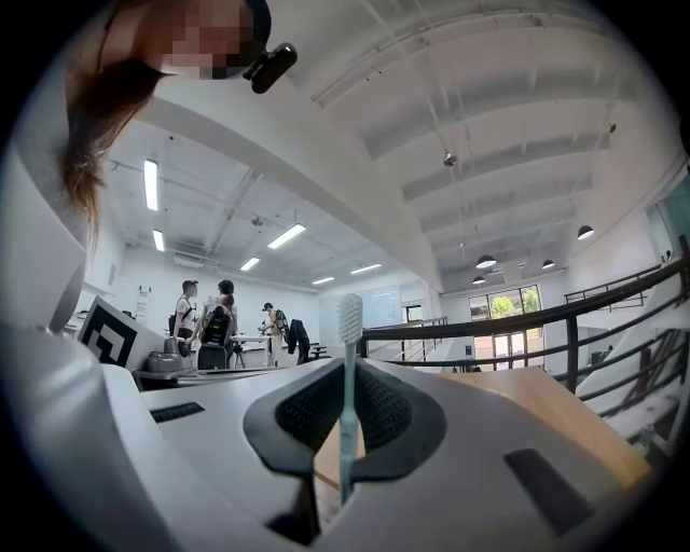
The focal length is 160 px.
A string stretched from the spot at pixel column 389, row 134 to the spot at pixel column 423, row 348 would measure 4.2 metres.
Depth comparison of the spot at pixel column 427, row 204 and the spot at pixel column 219, row 303: the farther is the spot at pixel column 427, row 204.
The range from the camera to the spot at pixel column 423, row 348 is 3.2 metres.
The spot at pixel column 389, row 134 lies at roughly 2.1 metres from the camera.
When the spot at pixel column 326, row 330 and the spot at pixel column 381, row 187 are compared by distance to the camera, the closer is the spot at pixel column 381, row 187.
The spot at pixel column 228, row 267 appears at a camera distance of 5.6 metres.
Measured point to point, the spot at pixel column 219, row 303 and the spot at pixel column 381, row 187 are 3.0 metres apart.
